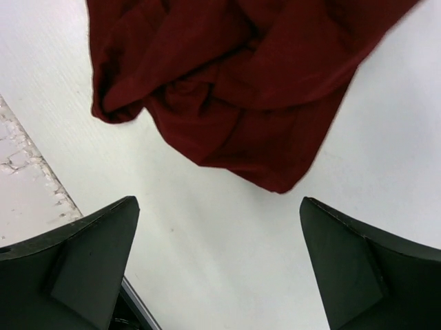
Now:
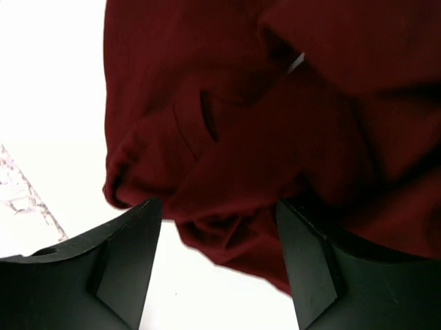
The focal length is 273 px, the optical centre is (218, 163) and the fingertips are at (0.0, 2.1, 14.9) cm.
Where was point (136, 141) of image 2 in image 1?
[114, 41]
